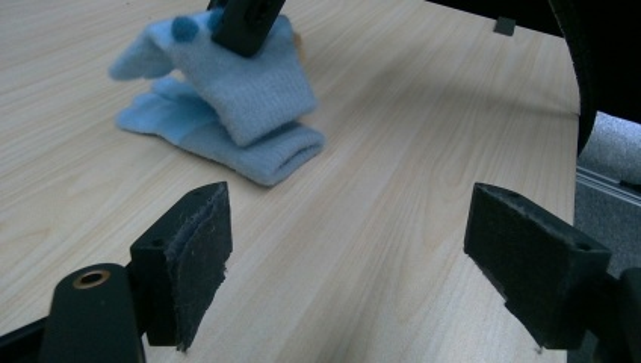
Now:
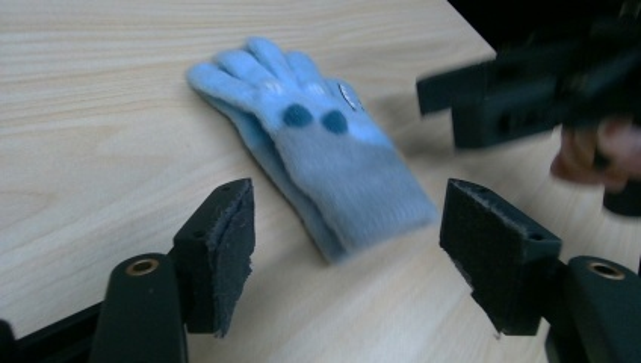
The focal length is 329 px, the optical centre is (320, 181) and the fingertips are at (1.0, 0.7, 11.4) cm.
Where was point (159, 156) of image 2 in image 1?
[114, 179]
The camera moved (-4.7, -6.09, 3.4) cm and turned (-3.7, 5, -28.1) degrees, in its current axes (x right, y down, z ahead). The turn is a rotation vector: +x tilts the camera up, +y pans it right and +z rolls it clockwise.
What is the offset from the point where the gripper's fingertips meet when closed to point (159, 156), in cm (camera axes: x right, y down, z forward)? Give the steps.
In image 1: (114, 179)
Lens distortion: small
With the camera's turn undone = (114, 179) rotated by (3.7, -5, 28.1) degrees = (103, 47)
Disparity in y = 47 - 156 = -109 px
Pixels from centre = 47 - 181 = -134 px
Depth = (focal length * move down - pixels from centre * move ahead) / disparity = (329 * (-6.09) - (-134) * 3.4) / (-109) = (-2003.61 - (-455.6)) / (-109) = -1548.01 / (-109) = 14.2 cm
Right of the camera = (x - centre x) * depth / focal length = (159 - 320) * 14.2 / 329 = -6.9 cm
Down from the camera = (y - centre y) * depth / focal length = (156 - 181) * 14.2 / 329 = -1.1 cm
From the fingertips = (right, down, depth) - fingertips = (-6.9, -1.1, 14.2) - (1.0, 0.7, 11.4) = (-7.9, -1.8, 2.8) cm
If I closed now, would that point be between the fingertips? no
